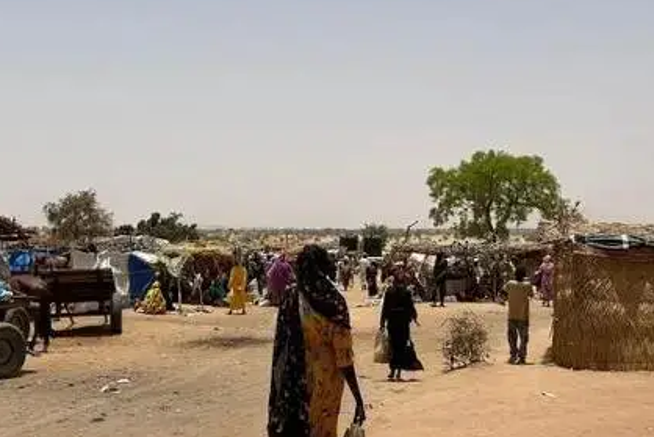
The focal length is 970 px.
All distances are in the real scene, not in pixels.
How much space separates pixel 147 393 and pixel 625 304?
6.95m

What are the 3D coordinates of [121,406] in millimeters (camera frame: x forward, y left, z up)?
(11440, 2441, -2229)

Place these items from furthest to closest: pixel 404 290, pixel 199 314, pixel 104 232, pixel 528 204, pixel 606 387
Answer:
pixel 528 204 → pixel 104 232 → pixel 199 314 → pixel 404 290 → pixel 606 387

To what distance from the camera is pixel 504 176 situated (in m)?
66.8

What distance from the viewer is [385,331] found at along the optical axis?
16067 mm

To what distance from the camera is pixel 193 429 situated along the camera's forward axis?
1001 centimetres

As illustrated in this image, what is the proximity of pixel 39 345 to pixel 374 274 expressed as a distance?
19.2 meters

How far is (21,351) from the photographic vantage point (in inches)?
536

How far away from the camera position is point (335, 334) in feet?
18.8

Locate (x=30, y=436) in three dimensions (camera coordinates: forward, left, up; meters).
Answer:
(9.47, 2.91, -2.14)

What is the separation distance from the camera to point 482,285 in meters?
34.3

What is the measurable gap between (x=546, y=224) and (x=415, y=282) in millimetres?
13184

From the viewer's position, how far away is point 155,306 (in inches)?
1099

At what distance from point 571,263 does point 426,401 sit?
13.4 ft

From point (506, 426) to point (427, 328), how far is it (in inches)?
543

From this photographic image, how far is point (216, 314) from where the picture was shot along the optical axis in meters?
28.2

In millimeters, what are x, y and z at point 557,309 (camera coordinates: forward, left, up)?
(14623, -3510, -1381)

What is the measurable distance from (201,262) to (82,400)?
20795mm

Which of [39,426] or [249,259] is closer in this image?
[39,426]

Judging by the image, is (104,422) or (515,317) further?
(515,317)

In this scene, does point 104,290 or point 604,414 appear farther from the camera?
point 104,290

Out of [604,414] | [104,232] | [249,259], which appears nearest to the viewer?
[604,414]

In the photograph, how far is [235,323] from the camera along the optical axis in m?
24.8
